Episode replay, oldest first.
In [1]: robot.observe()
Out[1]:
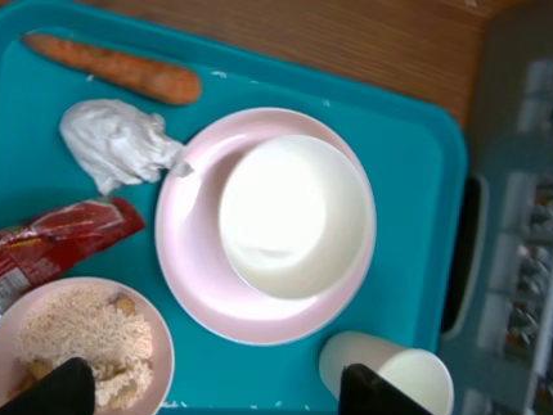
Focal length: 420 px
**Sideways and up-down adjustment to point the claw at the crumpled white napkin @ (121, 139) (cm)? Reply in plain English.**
Adjust 6.2 centimeters to the left and 0.8 centimeters up.

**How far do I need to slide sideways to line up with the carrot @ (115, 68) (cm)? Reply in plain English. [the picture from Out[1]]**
Roughly 7.2 centimeters to the left.

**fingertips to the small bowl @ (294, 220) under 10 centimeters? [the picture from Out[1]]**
No

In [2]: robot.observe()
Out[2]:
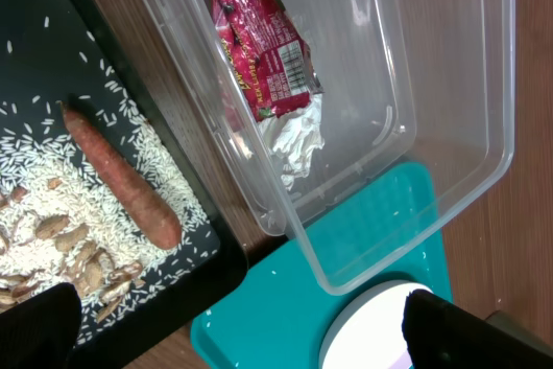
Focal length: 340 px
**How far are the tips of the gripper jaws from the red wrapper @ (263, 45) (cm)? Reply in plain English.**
Roughly 17.6 centimeters.

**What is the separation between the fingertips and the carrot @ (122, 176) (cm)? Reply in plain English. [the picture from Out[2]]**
The carrot @ (122, 176) is 16.9 centimeters away.

